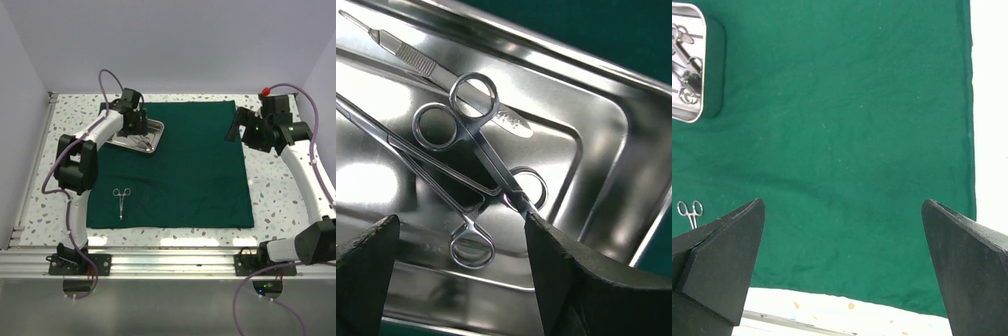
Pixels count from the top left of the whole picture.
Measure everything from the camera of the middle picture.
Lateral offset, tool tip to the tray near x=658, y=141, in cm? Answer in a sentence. In the left-right direction, the tray near x=658, y=141 is displaced from the claw by 11.1 cm right.
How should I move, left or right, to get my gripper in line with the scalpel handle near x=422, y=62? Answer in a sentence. Relative to the end effector, the scalpel handle near x=422, y=62 falls on the left.
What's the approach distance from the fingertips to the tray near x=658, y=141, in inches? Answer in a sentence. The approach depth from the fingertips to the tray near x=658, y=141 is about 1.5 in.
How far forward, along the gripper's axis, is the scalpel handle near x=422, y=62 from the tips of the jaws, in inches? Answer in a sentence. The along-axis distance from the fingertips to the scalpel handle near x=422, y=62 works out to 3.0 in.
